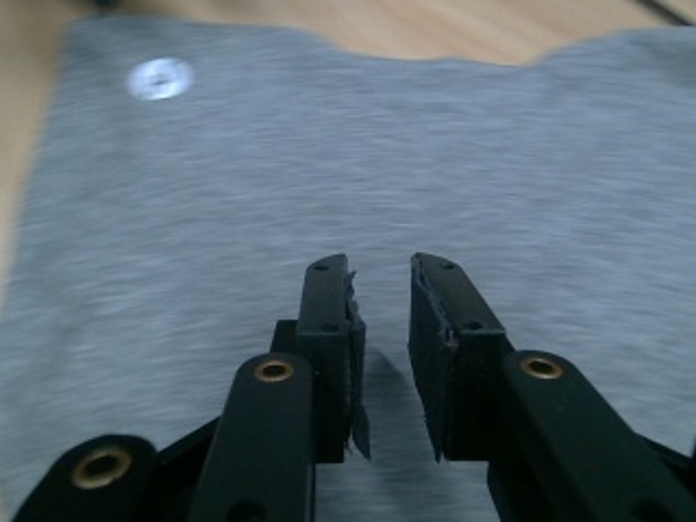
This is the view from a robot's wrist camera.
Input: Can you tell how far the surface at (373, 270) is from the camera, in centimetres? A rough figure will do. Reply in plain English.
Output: It's about 13 cm away.
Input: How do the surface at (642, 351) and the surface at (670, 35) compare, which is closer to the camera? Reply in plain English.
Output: The surface at (642, 351) is nearer.
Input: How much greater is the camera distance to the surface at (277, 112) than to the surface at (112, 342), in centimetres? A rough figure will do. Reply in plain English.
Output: My estimate is 6 cm.
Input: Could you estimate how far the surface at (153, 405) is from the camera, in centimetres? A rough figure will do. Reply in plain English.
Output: The surface at (153, 405) sits about 10 cm away.
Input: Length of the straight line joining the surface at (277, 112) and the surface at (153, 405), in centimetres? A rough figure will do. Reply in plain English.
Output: Somewhere around 11 cm.
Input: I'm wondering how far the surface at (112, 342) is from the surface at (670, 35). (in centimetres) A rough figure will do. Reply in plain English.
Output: 24 cm or so.
